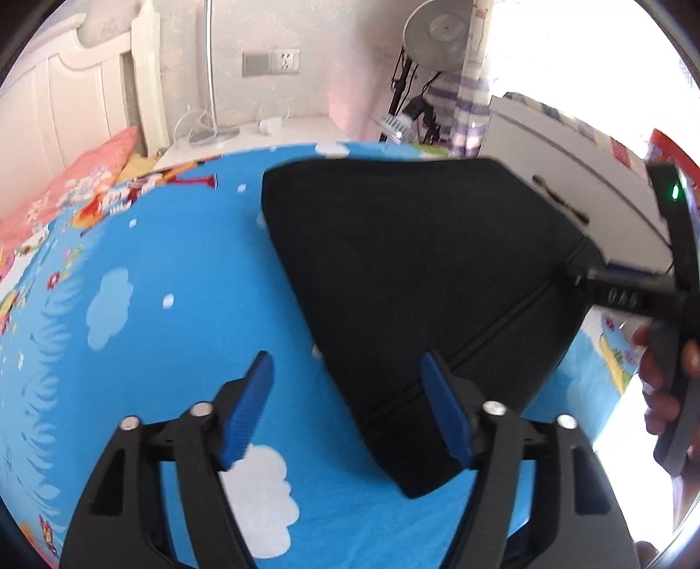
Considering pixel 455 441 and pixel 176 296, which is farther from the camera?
pixel 176 296

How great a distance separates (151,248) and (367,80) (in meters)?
0.83

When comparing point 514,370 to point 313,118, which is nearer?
point 514,370

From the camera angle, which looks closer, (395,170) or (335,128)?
(395,170)

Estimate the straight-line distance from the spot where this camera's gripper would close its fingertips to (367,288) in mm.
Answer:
52

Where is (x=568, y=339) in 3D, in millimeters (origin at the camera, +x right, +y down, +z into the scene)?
(145, 34, 132)

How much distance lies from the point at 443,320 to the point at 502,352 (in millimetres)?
39

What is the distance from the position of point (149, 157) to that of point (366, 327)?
869 mm

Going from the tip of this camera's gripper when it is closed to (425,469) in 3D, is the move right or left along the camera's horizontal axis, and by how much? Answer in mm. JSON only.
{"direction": "right", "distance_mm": 35}

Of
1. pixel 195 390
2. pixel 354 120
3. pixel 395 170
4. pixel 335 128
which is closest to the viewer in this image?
pixel 195 390

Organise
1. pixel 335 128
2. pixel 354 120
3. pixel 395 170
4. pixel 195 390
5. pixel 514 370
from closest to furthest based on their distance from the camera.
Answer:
pixel 514 370 → pixel 195 390 → pixel 395 170 → pixel 335 128 → pixel 354 120

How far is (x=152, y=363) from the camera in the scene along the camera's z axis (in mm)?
160

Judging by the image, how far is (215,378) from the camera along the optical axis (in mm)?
162

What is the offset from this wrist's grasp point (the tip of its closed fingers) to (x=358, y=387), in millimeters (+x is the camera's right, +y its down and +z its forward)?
(5, 18, 4)

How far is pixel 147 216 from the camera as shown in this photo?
0.29 meters

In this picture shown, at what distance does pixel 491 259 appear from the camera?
174 mm

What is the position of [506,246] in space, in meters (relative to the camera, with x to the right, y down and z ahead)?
(0.123, -0.033, 0.184)

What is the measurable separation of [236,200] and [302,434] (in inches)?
11.27

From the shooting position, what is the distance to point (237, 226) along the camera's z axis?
0.903 feet

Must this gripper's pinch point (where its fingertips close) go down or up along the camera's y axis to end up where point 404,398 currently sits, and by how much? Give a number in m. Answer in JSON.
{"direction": "down", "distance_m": 0.020}

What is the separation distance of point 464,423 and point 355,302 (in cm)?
10.7

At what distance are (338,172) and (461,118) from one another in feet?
1.52

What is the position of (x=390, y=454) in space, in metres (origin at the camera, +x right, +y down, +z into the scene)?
(0.020, 0.079, 0.110)

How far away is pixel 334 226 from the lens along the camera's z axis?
0.655 feet

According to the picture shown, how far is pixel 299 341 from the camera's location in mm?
190

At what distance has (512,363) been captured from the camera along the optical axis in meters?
0.12

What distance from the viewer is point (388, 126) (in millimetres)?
567
